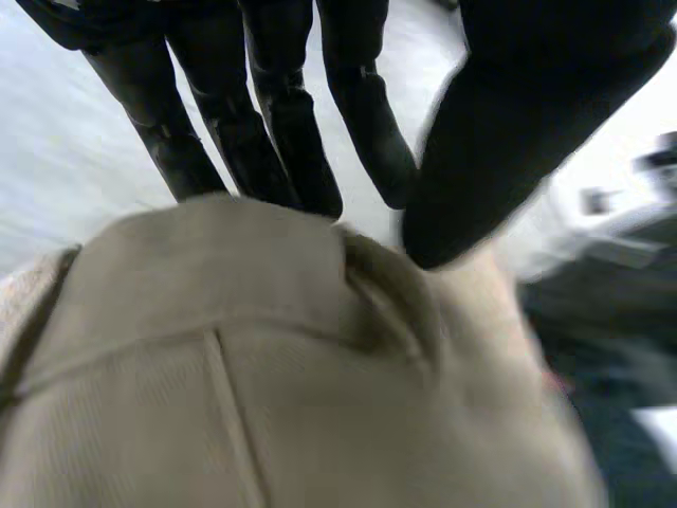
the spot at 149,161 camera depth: 0.742 m
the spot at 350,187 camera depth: 1.104 m
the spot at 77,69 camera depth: 0.725 m
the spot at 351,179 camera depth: 1.120 m
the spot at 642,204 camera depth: 1.778 m
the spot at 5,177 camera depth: 0.581 m
